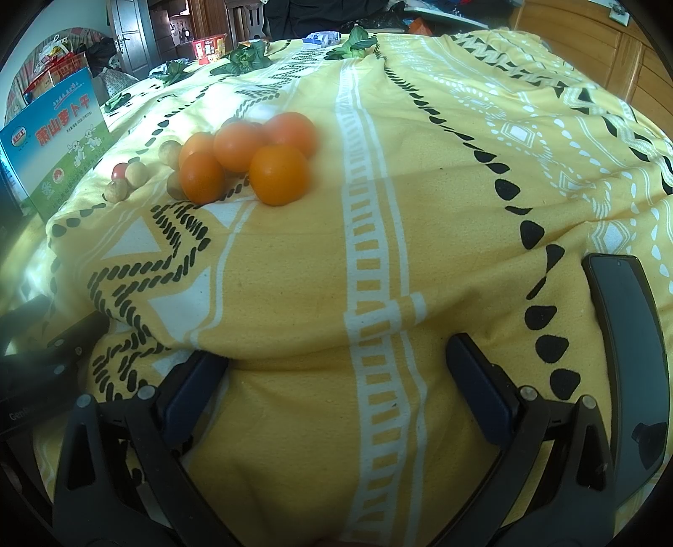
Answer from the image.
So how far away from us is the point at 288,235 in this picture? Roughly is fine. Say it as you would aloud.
twelve centimetres
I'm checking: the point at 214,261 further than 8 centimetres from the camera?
yes
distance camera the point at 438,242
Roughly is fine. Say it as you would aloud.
ten centimetres
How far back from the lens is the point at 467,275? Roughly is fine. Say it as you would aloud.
nine centimetres
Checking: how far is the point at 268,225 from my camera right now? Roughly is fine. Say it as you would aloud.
thirteen centimetres
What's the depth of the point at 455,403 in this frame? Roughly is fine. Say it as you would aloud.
seven centimetres
